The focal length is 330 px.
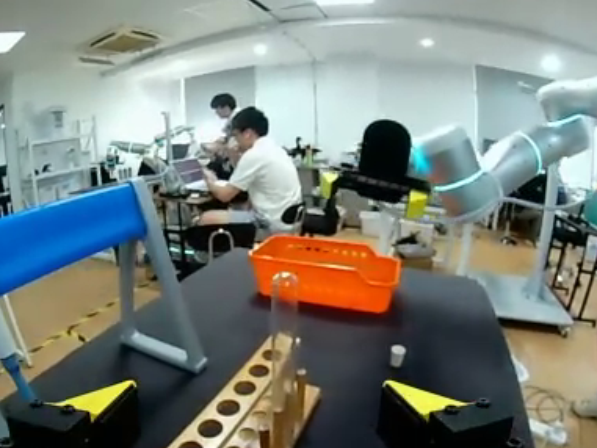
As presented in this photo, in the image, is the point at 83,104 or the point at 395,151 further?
the point at 83,104

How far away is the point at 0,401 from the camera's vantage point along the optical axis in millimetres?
281

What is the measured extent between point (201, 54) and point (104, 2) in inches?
88.13

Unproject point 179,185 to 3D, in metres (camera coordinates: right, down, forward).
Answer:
(-0.822, -0.282, 2.218)

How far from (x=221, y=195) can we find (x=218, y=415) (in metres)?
1.906

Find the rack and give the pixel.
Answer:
[234,439]

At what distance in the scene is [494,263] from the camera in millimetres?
3031

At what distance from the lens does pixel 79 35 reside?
2.754 m

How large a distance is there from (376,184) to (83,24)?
3.767 meters

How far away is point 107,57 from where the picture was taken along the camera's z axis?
377.3 centimetres

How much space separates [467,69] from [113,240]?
219.80 inches

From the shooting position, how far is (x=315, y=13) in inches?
131.20

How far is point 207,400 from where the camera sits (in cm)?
37.0

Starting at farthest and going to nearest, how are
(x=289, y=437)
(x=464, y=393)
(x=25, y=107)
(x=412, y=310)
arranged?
(x=25, y=107), (x=412, y=310), (x=464, y=393), (x=289, y=437)

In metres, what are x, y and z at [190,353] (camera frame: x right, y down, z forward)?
(-0.149, 0.179, 0.421)

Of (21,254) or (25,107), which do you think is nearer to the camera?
(21,254)

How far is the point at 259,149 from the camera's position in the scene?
209.0cm

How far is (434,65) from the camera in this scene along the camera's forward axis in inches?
178.49
